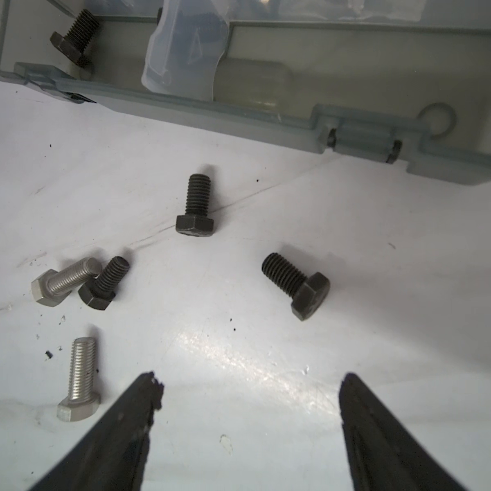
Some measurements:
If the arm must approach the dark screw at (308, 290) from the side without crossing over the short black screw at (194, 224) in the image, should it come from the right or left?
right
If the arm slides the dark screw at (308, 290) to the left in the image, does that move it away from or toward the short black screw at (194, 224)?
toward
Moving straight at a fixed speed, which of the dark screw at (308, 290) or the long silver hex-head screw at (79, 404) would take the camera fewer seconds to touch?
the dark screw
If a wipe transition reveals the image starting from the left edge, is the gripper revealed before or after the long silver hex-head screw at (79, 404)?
after
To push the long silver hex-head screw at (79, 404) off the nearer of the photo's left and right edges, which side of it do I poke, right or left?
right
